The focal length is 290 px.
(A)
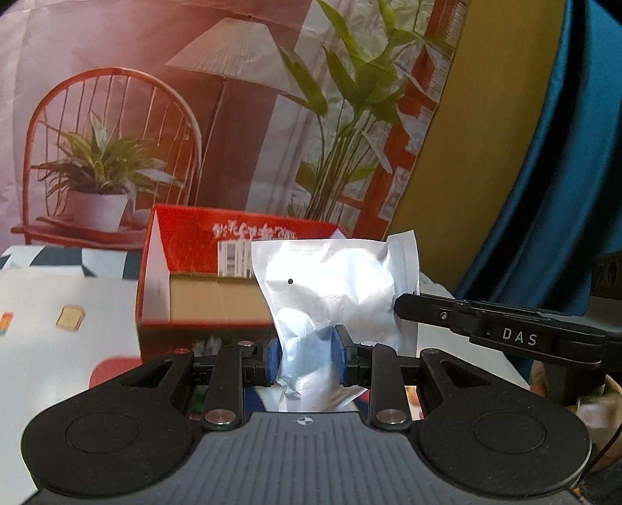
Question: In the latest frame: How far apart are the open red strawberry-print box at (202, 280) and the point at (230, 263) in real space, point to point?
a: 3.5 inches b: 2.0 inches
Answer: b

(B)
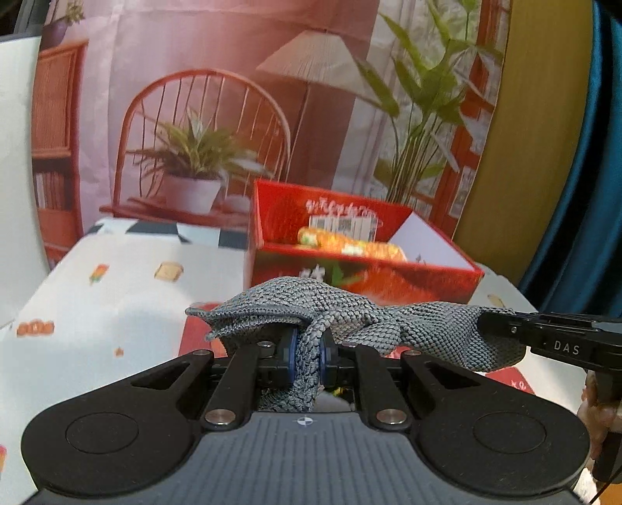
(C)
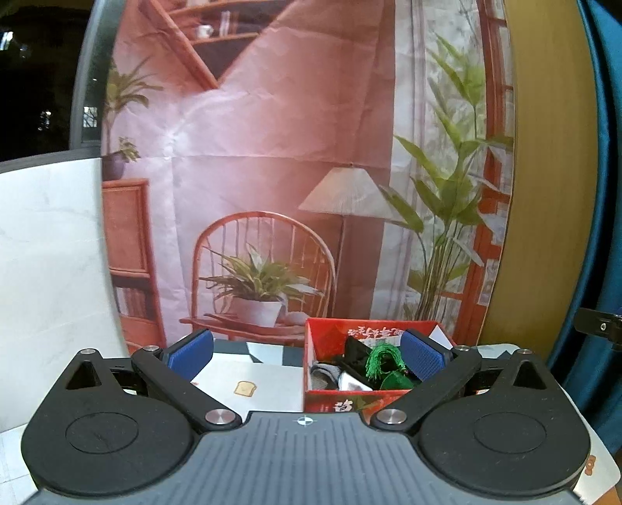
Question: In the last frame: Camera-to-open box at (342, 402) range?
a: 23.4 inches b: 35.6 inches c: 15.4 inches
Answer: c

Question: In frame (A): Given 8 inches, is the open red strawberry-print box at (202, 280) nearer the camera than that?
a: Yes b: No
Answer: b

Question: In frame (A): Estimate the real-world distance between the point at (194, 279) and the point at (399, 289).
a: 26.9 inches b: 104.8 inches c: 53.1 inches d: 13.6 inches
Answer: d

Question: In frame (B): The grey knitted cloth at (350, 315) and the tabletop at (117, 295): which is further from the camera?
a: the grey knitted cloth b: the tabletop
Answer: b

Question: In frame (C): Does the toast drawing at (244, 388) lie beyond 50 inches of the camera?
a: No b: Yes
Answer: a

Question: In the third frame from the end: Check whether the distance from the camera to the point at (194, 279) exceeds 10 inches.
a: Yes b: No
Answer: a

